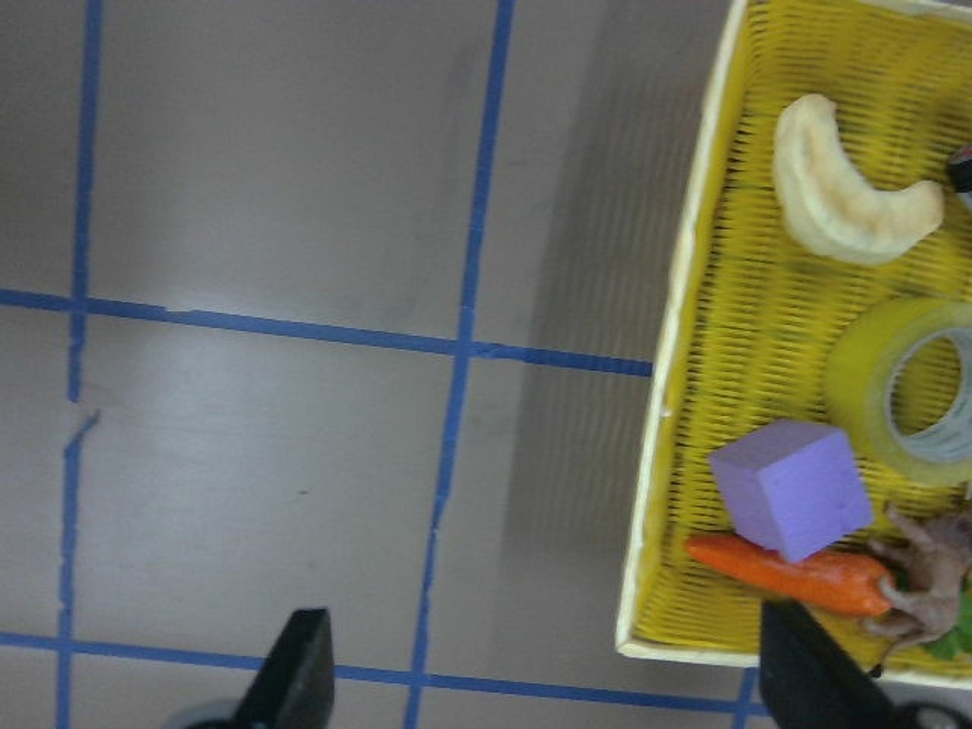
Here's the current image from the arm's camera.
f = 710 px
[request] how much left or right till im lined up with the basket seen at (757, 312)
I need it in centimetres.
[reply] About 15.7 cm right, I think.
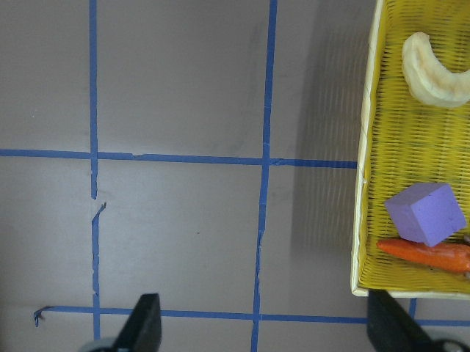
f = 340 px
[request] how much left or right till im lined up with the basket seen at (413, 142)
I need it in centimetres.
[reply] About 23.1 cm right, I think.
